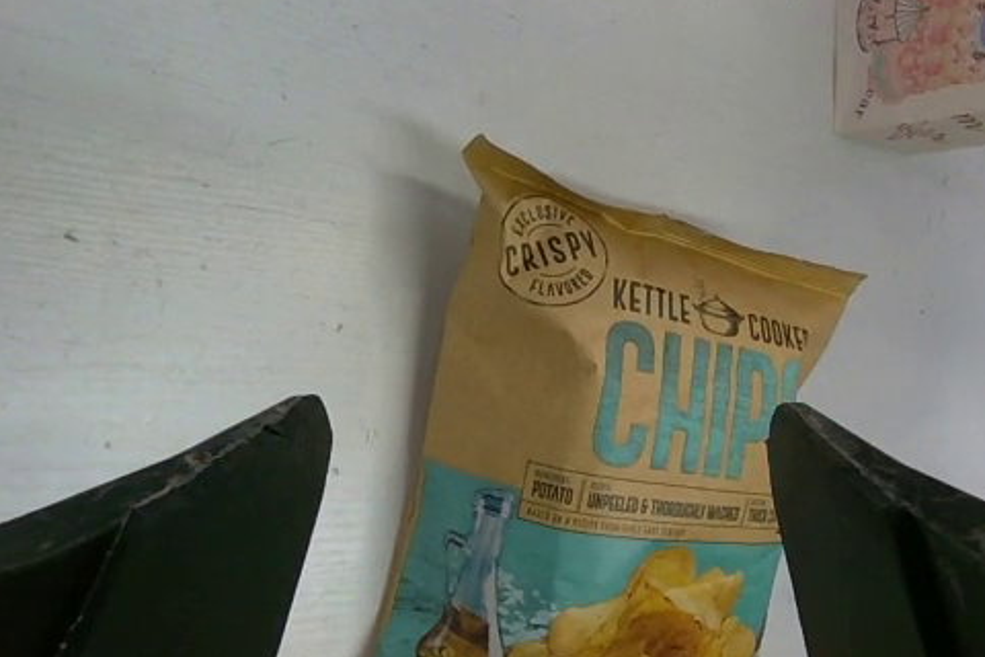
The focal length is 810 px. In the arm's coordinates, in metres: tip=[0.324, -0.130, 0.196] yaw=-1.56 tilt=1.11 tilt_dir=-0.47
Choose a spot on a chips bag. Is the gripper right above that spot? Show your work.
Chips bag: at (620, 547)
Going straight down, the gripper lands at: (213, 387)
Gap right in the image ~ 0.119 m
Gap up in the image ~ -0.059 m
Image right, in the arm's axes = (cos(yaw), sin(yaw)) = (cos(-1.56), sin(-1.56)) = (0.011, -1.000)
Image up, in the arm's axes = (-sin(yaw), cos(yaw)) = (1.000, 0.011)
Move = gap right * image right + gap up * image up = 0.119 * (0.011, -1.000) + (-0.059) * (1.000, 0.011) = (-0.058, -0.120) m
New position = tip + move = (0.324, -0.130) + (-0.058, -0.120) = (0.266, -0.250) m
Distance to move = sqrt((-0.058)**2 + (-0.120)**2) = 0.133 m
Lined up (within 0.02 m)? 0.133 >= 0.02, so no
